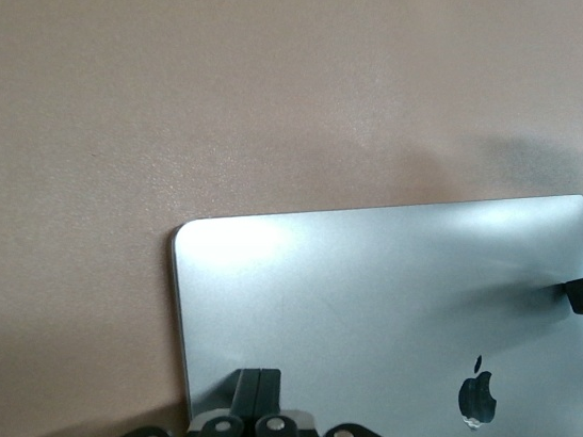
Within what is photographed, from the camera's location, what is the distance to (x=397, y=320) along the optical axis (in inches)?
8.11

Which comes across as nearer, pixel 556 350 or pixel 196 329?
pixel 196 329

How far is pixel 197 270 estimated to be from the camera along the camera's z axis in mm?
159

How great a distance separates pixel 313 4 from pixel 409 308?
0.159 metres

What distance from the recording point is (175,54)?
16.8 cm

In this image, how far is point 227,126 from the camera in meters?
0.176

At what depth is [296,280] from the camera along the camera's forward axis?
181mm

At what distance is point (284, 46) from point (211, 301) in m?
0.121

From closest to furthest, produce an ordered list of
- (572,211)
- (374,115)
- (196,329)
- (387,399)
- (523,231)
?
(196,329), (387,399), (374,115), (523,231), (572,211)

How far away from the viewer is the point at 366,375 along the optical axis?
194 millimetres

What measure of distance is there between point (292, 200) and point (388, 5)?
5.09 inches

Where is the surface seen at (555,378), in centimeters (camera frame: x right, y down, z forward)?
(17.0, 10.3, 26.1)

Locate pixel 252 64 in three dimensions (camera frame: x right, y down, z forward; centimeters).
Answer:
(-1.7, -6.8, 18.5)

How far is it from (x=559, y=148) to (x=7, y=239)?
1.123ft

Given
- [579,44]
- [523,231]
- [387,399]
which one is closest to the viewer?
[387,399]

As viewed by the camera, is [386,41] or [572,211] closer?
[386,41]

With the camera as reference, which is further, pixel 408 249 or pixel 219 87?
pixel 408 249

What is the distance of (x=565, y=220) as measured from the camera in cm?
28.4

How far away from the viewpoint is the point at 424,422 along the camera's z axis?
20.7 cm

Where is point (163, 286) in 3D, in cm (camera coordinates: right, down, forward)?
(-4.9, 2.6, 15.6)

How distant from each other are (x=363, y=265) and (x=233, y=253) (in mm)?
67

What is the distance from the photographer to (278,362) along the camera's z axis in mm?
172

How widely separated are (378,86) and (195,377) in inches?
6.65
